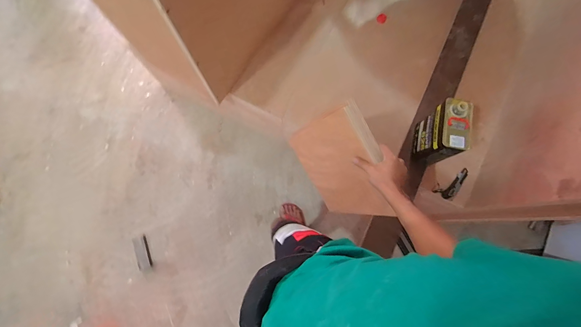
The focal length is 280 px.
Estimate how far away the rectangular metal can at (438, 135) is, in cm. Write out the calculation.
Edges: (447, 98), (447, 158)
Actual size ≈ 21.0 cm
Size in pixels = 158 − 98 = 60 px
Distance = focal length × actual size / size in pixels = 280 × 21.0 / 60 = 98.0 cm
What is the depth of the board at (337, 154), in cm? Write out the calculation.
Edges: (334, 110), (394, 216)
Actual size ≈ 36.3 cm
Size in pixels = √((394 − 334)² + (216 − 110)²) = 122 px
Distance = focal length × actual size / size in pixels = 280 × 36.3 / 122 = 83.3 cm
